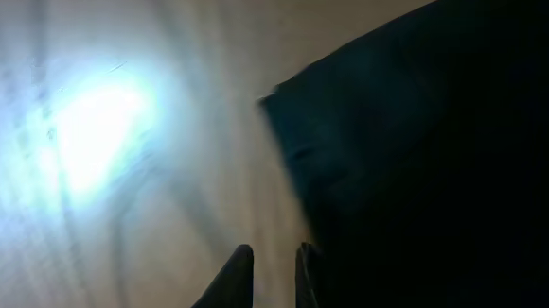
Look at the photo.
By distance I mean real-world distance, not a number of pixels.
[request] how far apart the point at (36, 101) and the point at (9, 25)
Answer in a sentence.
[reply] The straight-line distance between the point at (36, 101) and the point at (9, 25) is 0.033 m.
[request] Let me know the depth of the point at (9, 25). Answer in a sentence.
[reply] In camera coordinates, the point at (9, 25) has a depth of 0.131 m.
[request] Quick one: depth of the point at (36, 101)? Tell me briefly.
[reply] The depth at the point at (36, 101) is 0.137 m.
